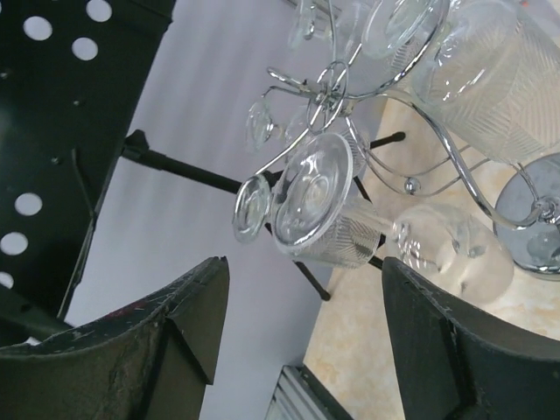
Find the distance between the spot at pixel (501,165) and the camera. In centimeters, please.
49.1 cm
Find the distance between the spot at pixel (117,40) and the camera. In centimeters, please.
41.4 cm
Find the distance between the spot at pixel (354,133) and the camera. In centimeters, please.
28.3 cm
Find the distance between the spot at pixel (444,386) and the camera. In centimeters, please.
7.9 cm
